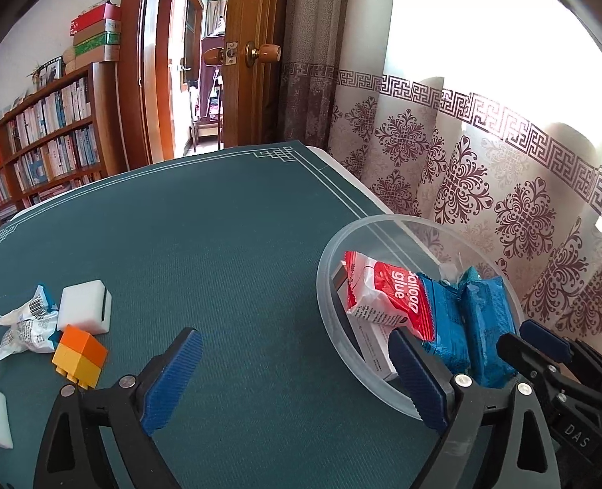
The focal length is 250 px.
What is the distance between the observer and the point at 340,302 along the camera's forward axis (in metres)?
0.191

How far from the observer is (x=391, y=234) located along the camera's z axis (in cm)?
26.7

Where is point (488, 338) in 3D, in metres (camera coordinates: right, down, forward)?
(0.142, 0.068, 0.135)

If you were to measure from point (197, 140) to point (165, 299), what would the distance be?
3.235 m

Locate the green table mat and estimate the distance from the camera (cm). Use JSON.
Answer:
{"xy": [215, 238], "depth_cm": 26.3}

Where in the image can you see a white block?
(84, 306)

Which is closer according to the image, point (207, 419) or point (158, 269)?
point (207, 419)

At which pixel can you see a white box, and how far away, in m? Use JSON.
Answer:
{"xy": [374, 346], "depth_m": 0.151}

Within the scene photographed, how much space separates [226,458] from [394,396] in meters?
0.116

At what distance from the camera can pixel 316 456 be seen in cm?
11.5

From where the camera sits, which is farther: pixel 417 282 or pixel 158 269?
pixel 158 269

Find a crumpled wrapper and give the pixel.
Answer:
(26,327)

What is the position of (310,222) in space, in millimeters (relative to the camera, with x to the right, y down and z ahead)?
(12, -26, 299)

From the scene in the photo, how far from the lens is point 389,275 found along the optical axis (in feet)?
0.551

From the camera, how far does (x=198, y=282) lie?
0.708 ft

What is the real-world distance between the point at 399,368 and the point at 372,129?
55.6cm

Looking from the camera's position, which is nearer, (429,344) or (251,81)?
(429,344)

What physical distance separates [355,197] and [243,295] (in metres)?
0.229

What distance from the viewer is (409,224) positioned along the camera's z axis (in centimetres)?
27.0

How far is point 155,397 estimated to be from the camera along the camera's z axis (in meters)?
0.060

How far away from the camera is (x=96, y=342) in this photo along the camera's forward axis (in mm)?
131

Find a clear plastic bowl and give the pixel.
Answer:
(334, 338)

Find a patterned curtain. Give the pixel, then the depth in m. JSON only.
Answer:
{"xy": [475, 158], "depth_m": 0.263}
